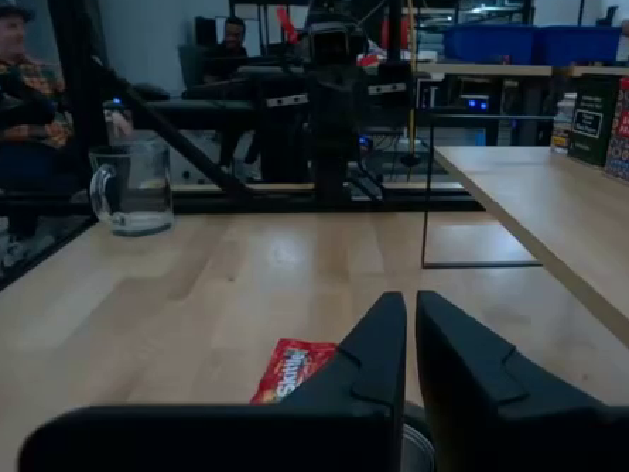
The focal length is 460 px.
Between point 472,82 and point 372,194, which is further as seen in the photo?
point 472,82

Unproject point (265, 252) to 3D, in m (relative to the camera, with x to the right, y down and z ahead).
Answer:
(-0.062, 0.021, 0.613)

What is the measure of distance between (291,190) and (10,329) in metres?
0.47

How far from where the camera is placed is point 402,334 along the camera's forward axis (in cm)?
8.1

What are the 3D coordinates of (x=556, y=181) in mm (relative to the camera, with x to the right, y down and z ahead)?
(201, -45, 361)

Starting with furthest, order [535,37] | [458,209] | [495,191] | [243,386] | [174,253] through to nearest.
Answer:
[535,37], [458,209], [174,253], [243,386], [495,191]

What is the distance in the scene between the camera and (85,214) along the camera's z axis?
0.77 meters

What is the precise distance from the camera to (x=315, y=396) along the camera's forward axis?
6.1cm

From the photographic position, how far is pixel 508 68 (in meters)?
2.31

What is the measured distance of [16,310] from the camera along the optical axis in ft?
1.62

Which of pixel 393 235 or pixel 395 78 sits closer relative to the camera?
pixel 395 78

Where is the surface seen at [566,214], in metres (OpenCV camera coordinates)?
(0.164, -0.014, 0.283)

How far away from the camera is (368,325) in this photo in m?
0.09

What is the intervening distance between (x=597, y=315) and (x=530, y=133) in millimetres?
2567

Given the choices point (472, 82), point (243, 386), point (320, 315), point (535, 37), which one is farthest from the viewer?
point (472, 82)

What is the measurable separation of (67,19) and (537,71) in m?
2.27

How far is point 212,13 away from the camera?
190.58 inches

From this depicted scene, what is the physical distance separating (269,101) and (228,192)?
41.3 centimetres

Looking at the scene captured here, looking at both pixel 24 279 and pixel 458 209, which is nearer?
pixel 24 279

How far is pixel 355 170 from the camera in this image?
79.5cm

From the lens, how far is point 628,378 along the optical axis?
13.69 inches

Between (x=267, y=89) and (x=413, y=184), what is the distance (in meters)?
0.46

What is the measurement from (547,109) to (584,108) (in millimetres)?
2284
